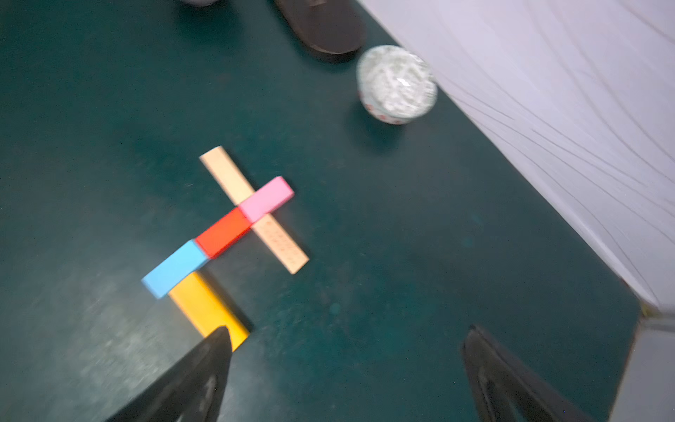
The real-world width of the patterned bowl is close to 12 centimeters.
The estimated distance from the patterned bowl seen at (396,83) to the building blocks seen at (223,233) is 33 centimeters.
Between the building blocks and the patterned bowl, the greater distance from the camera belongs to the patterned bowl.
